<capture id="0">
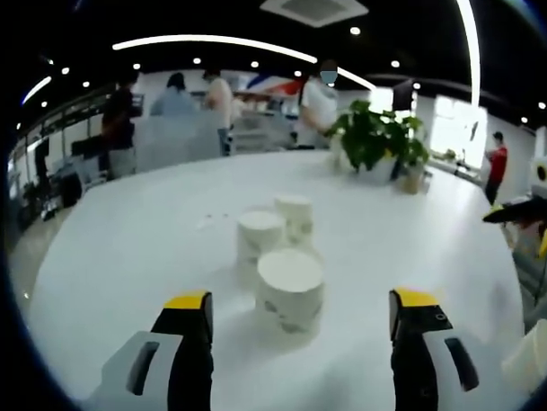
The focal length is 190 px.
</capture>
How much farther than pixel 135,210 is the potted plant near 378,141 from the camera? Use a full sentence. The potted plant near 378,141 sits deeper in the scene than pixel 135,210, by 14.5 centimeters.
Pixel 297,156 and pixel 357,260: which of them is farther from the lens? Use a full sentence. Depth comparison of pixel 297,156 and pixel 357,260: the farther is pixel 297,156.
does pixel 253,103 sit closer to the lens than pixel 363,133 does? no
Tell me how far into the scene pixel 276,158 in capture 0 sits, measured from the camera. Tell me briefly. The camera depth at pixel 276,158 in capture 0 is 94.5 centimeters.
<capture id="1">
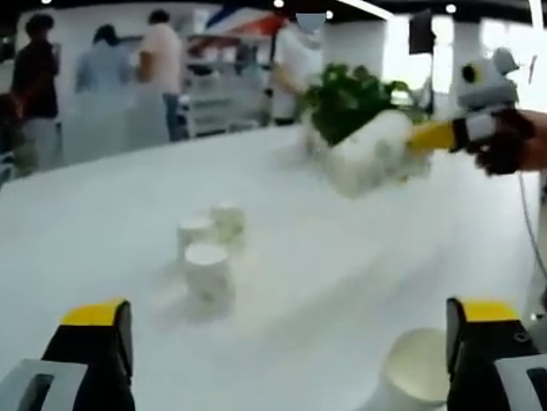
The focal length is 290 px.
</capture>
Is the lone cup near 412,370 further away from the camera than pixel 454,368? yes
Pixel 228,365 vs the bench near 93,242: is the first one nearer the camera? yes
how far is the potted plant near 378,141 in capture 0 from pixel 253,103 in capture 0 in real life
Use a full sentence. The distance separating pixel 253,103 in capture 0 and the potted plant near 378,141 in capture 0 is roughly 494.7 centimeters.
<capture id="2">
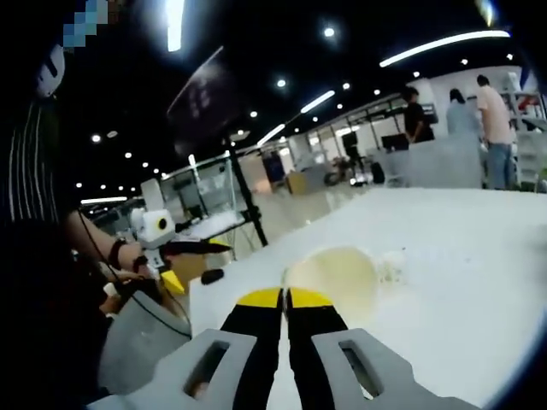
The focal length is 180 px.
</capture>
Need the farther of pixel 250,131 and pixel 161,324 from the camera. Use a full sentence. Of the pair pixel 250,131 and pixel 161,324, the one farther out is pixel 250,131.
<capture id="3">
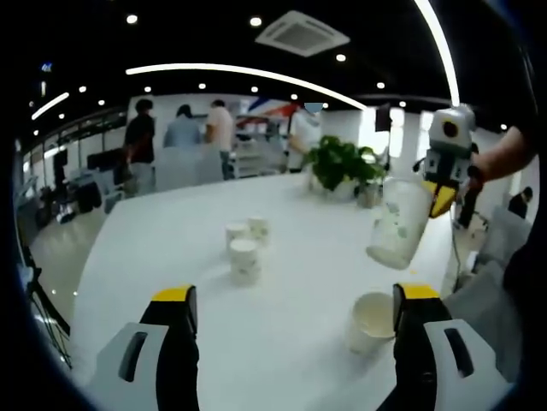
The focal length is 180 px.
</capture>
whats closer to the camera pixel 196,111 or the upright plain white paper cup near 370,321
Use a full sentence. Between the upright plain white paper cup near 370,321 and pixel 196,111, the nearer to the camera turns out to be the upright plain white paper cup near 370,321.
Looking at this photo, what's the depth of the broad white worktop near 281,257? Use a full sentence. The z-distance from the camera to the broad white worktop near 281,257 is 43.9 centimeters.
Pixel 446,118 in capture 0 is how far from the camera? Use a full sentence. The image puts pixel 446,118 in capture 0 at a depth of 298.2 centimeters.
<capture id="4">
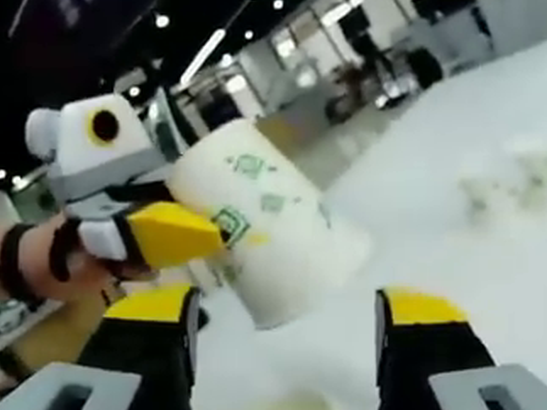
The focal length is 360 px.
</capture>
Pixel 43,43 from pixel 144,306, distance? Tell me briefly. Straight-line distance, pixel 43,43 to pixel 144,306: 96.8 centimeters.
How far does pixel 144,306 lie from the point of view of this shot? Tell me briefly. The range from the camera to pixel 144,306 is 9.9 centimeters.
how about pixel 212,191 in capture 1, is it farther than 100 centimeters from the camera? no
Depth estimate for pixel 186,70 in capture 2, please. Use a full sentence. Seen from the camera, pixel 186,70 in capture 2 lies at a depth of 184.4 centimeters.
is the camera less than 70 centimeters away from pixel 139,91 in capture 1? no
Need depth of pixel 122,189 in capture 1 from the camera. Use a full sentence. From the lens, pixel 122,189 in capture 1 is about 68.6 centimeters away.
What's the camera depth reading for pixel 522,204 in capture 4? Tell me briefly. Pixel 522,204 in capture 4 is at a depth of 34.1 centimeters.
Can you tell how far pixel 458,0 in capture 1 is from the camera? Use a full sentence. The camera sees pixel 458,0 in capture 1 at a depth of 304.4 centimeters.
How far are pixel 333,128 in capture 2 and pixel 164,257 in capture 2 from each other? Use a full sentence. The straight-line distance between pixel 333,128 in capture 2 and pixel 164,257 in capture 2 is 602.8 centimeters.
